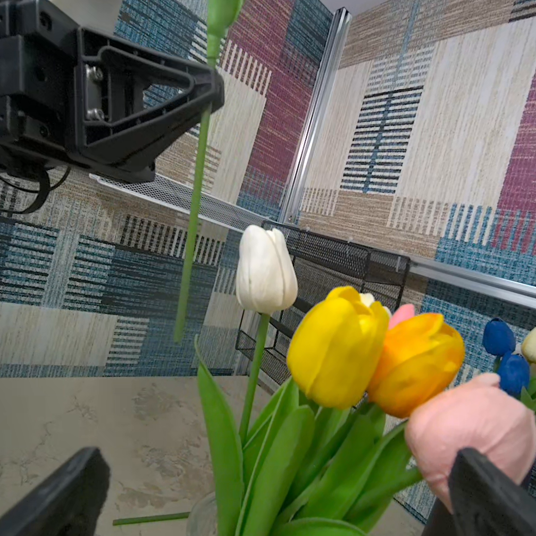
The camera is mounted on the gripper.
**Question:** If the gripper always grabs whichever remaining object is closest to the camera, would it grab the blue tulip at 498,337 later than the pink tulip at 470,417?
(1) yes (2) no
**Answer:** 1

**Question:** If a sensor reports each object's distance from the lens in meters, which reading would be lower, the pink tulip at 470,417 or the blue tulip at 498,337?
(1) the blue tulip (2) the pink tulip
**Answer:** 2

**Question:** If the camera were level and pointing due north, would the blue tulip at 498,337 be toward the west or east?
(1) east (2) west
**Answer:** 1

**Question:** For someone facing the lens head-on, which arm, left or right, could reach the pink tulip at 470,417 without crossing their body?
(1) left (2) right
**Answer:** 1

